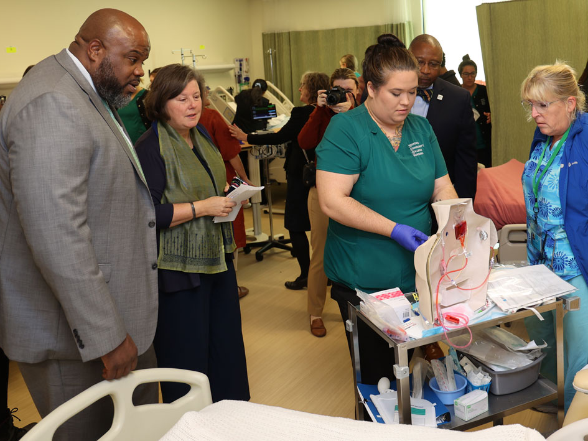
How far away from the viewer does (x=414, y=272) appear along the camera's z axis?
6.67ft

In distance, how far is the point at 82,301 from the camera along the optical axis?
4.63 ft

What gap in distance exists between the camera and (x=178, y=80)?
6.92 feet

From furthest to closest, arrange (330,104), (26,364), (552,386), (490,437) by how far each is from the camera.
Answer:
(330,104) > (552,386) > (26,364) > (490,437)

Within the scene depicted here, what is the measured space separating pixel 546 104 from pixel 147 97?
4.58 feet

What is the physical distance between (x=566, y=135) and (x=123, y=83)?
1462mm

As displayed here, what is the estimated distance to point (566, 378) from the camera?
215cm

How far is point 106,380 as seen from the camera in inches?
56.5

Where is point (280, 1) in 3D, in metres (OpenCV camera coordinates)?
(-0.17, -2.95, 7.92)

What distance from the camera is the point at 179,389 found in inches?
86.2

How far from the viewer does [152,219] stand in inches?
66.1

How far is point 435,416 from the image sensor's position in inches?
69.9

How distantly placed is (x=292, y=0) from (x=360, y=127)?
648cm

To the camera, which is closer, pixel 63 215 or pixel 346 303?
pixel 63 215

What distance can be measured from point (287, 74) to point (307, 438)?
719 cm

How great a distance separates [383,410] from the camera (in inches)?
73.1

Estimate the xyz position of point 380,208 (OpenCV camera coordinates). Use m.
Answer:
(0.29, -0.04, 1.94)

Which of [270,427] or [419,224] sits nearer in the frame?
[270,427]

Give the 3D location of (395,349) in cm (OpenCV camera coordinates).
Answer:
(28, 36, 161)

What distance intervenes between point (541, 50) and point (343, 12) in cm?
375

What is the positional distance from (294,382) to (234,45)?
607 cm

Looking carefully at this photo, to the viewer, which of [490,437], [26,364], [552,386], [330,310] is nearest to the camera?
[490,437]

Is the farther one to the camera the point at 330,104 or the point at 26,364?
the point at 330,104
